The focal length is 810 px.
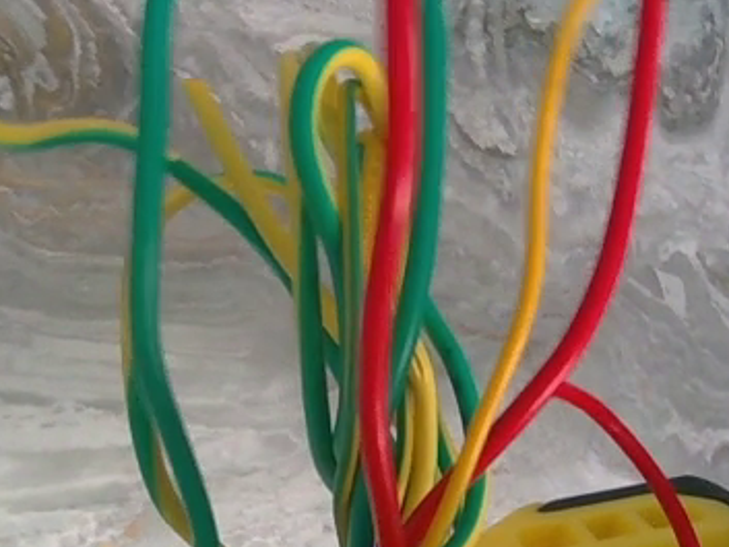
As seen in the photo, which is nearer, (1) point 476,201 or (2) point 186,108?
(2) point 186,108

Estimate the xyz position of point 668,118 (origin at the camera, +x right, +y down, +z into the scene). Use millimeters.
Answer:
(159, -81, 428)

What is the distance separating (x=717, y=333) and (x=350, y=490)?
0.414 metres

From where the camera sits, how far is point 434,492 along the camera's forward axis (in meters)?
0.091

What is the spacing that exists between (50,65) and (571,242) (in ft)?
0.750

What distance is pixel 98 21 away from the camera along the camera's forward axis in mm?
212

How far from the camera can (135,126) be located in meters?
0.212

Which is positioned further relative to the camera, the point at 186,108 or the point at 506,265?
the point at 506,265

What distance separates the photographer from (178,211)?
22.1 centimetres

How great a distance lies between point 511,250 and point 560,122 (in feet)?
0.227

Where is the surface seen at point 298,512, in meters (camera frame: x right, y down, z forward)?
(-0.020, 0.072, 0.239)

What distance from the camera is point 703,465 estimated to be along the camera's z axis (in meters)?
0.427

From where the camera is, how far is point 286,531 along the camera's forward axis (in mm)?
235

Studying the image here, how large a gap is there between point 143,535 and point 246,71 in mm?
134

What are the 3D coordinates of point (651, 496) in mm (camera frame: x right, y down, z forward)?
(54, 42, 149)

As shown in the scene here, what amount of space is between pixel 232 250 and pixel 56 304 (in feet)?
0.175

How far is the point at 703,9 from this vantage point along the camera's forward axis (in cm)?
46.8

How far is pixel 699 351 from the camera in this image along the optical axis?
433mm

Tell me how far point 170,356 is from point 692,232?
0.322 m

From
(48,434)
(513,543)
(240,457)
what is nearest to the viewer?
(513,543)

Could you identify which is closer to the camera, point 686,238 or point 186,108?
point 186,108

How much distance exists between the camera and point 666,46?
1.416ft

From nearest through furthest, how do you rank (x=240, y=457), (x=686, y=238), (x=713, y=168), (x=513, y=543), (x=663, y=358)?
(x=513, y=543), (x=240, y=457), (x=663, y=358), (x=686, y=238), (x=713, y=168)
